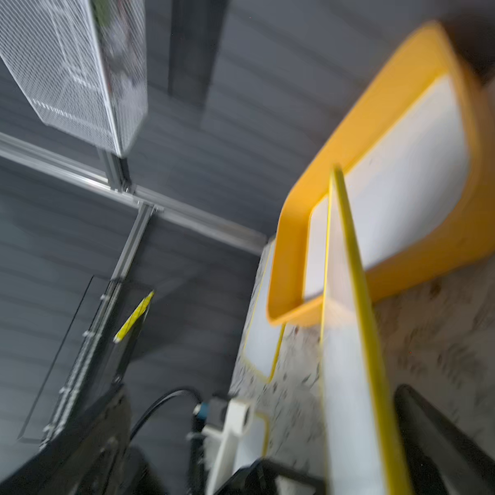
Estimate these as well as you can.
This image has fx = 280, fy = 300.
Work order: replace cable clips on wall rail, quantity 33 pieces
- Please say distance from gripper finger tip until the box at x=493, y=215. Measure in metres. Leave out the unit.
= 0.208
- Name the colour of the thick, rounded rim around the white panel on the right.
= Yellow-orange
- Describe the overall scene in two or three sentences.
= The view is tilted and slightly blurry, showing a patterned surface with a thick-rimmed object and thin white pieces on it. Behind it is a dark grey wall with horizontal lines and metal rails, and a white mesh basket hangs at the upper left. Dark gripper parts and a cable are visible along the bottom.
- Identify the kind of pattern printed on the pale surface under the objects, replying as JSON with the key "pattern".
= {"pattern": "leafy plant print"}
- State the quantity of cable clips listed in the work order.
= The work order lists 33 pieces.
